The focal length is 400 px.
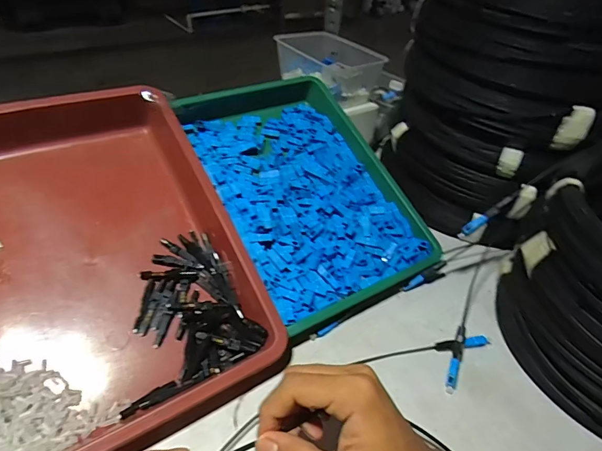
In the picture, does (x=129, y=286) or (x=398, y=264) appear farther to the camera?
(x=398, y=264)

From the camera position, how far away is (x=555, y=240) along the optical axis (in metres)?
0.34

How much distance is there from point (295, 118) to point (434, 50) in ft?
0.64

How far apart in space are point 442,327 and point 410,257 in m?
0.09

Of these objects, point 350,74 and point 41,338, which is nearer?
point 41,338

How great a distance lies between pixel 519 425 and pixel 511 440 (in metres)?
0.02

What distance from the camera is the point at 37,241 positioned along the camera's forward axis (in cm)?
39.5

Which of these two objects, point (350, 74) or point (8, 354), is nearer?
point (8, 354)

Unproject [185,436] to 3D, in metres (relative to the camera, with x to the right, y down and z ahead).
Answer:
(-0.097, 0.176, 0.331)

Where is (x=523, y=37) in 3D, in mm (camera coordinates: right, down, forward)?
(211, -179, 393)

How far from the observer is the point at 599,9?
0.36 metres

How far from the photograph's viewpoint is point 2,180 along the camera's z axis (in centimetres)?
41.7

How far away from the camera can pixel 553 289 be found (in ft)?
1.11

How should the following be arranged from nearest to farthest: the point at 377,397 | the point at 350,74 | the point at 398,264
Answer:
the point at 377,397 < the point at 398,264 < the point at 350,74

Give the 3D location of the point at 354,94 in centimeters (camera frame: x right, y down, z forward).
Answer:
(8.7, -21.6, 66.7)

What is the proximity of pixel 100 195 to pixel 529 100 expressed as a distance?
458 millimetres

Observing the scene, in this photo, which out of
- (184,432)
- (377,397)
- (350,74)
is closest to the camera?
(377,397)

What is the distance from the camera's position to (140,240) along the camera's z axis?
1.395ft

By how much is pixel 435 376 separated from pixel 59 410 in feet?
1.11

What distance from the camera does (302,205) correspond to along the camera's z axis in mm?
490

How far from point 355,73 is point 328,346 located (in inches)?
17.25

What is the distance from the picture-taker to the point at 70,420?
32.9 centimetres

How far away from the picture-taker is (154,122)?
19.41 inches
